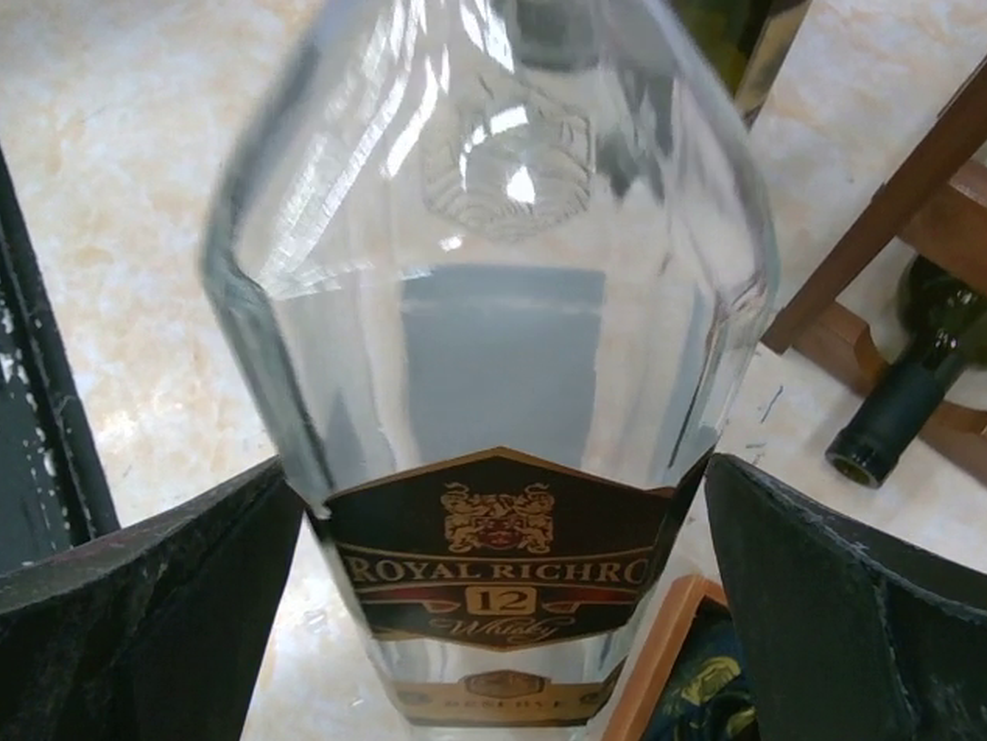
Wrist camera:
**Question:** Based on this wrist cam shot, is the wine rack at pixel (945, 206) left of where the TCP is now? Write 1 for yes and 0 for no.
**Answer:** 0

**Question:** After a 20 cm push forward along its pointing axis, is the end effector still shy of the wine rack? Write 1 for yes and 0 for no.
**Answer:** 0

